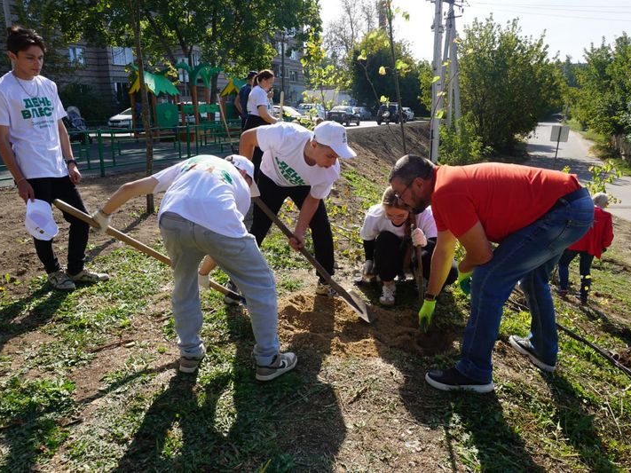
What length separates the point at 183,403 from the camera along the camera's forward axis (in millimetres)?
2462

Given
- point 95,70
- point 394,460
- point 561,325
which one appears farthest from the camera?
point 95,70

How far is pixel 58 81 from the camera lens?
77.0 feet

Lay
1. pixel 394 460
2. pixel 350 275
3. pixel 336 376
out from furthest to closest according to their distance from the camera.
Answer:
pixel 350 275, pixel 336 376, pixel 394 460

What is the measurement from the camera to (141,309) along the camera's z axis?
3.53m

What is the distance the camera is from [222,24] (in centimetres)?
1747

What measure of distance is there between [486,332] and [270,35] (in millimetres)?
20067

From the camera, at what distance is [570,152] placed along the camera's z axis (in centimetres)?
2850

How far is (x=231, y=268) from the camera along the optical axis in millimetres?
2362

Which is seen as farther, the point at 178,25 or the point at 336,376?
the point at 178,25

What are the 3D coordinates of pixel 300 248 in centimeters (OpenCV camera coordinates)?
(-11, 9, 342)

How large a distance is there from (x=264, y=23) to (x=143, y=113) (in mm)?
14901

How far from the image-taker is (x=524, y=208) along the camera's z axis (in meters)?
2.38

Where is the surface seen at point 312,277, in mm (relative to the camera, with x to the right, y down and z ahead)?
(-26, 386, 4387)

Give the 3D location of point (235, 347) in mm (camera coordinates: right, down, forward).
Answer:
(-522, 725, 3021)

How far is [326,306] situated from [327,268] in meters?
0.34

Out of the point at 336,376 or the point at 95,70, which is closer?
the point at 336,376

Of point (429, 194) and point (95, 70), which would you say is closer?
point (429, 194)

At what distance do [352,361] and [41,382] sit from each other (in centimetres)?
181

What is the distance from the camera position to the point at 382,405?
255cm

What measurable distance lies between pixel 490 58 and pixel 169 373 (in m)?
23.1

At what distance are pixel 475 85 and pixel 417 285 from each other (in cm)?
2104

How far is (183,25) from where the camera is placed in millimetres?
17080
